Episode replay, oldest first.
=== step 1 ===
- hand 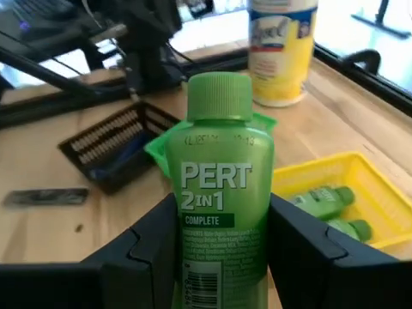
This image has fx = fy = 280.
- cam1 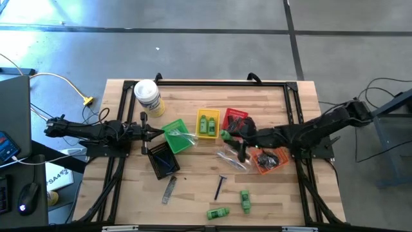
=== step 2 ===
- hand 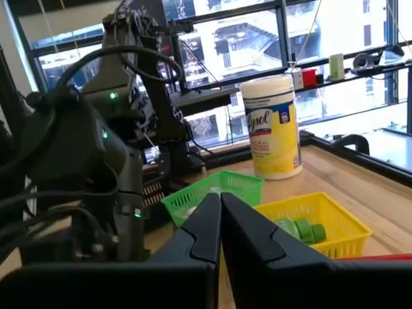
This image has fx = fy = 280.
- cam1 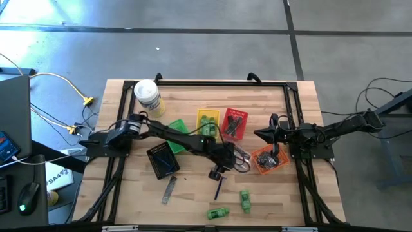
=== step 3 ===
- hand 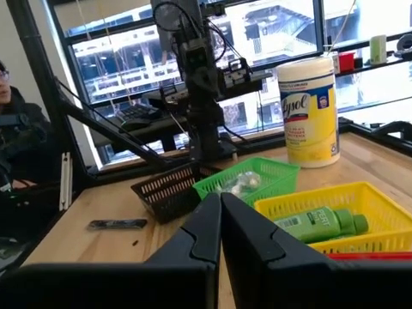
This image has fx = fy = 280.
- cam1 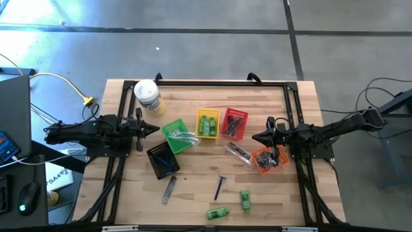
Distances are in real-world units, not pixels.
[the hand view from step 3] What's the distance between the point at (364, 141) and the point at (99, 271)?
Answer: 729 millimeters.
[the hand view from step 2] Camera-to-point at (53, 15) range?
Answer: 3018 millimeters.
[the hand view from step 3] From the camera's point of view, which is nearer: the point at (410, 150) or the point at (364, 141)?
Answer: The point at (410, 150).
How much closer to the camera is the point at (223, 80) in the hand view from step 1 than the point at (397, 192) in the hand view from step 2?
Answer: 378 millimeters.
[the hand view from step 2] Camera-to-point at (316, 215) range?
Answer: 390 millimeters.
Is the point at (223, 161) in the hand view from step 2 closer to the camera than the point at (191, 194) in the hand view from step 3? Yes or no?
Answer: No.
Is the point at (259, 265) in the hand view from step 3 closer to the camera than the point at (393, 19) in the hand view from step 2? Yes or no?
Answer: Yes.
